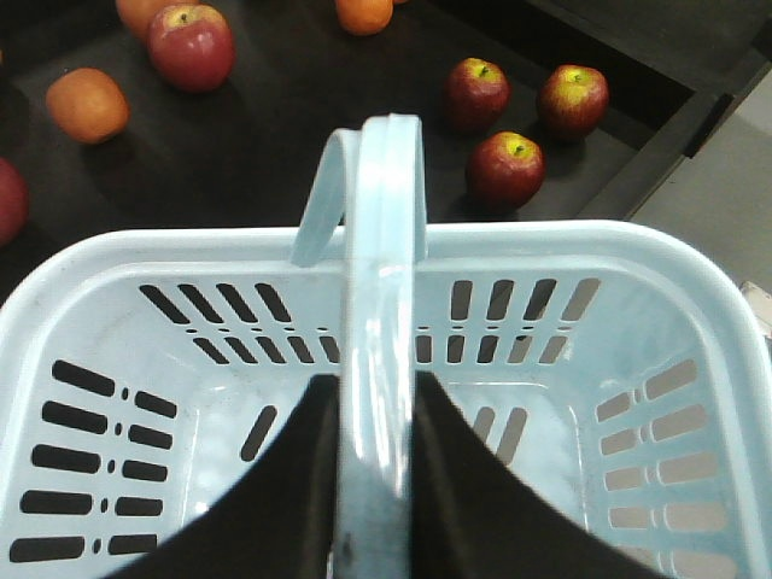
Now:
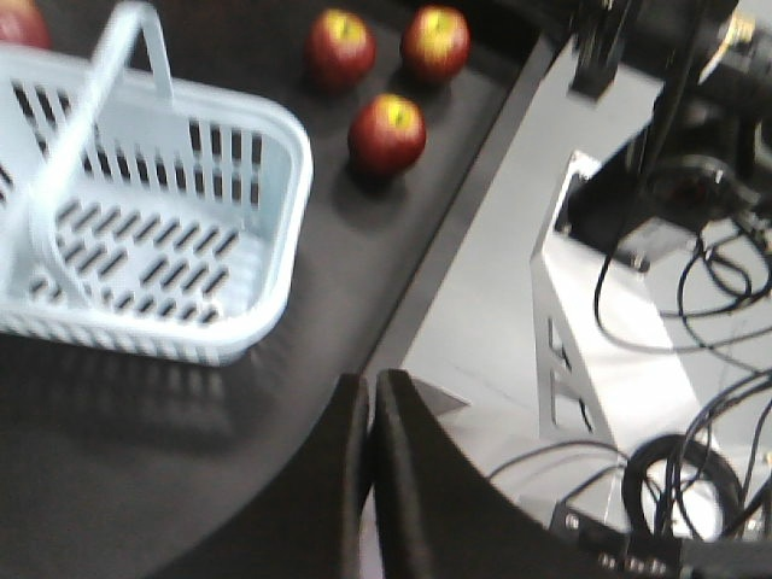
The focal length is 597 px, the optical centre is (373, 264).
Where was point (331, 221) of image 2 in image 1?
hidden
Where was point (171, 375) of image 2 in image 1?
hidden
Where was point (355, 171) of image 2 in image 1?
[467, 204]
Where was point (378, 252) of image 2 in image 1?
hidden
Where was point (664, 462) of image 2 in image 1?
out of view
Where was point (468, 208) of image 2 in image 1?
hidden
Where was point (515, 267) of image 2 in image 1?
hidden
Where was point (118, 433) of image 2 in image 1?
hidden
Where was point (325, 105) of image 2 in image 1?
[453, 143]
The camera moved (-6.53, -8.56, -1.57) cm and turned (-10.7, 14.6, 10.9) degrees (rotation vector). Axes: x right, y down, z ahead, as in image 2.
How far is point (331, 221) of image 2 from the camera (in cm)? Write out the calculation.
Same point in image 1: hidden, so can't triangulate
Depth: about 59.6 cm
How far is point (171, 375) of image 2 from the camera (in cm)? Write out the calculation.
Same point in image 1: hidden, so can't triangulate
Depth: about 50.0 cm
